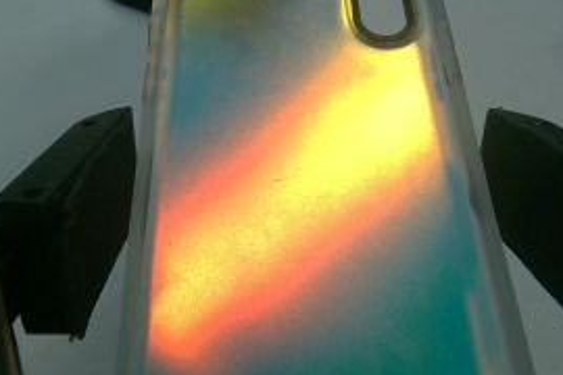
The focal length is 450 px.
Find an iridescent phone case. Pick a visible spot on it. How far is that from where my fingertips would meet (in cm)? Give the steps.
Where the fingertips would meet: pixel (301, 137), depth: about 11.2 cm
Iridescent phone case: pixel (317, 269), depth: about 7.9 cm
Ahead = object depth - fingertip depth = 7.9 - 11.2 = -3.3 cm
Right of the fingertips: about 0.0 cm
Down from the fingertips: about 2.3 cm
Total distance = sqrt(ahead^2 + right^2 + down^2) = sqrt((-3.3)^2 + 0.0^2 + 2.3^2) = 4.0 cm
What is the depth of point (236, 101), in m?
0.09
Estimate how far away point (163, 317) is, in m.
0.08
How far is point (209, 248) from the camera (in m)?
0.08
